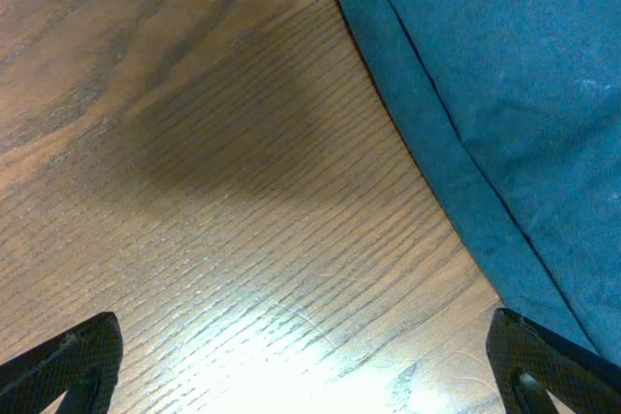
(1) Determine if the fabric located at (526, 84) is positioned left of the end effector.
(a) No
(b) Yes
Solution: (a) No
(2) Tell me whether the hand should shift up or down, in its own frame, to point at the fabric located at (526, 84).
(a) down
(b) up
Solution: (b) up
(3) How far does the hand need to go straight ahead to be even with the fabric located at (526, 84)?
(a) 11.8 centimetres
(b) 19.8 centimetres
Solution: (a) 11.8 centimetres
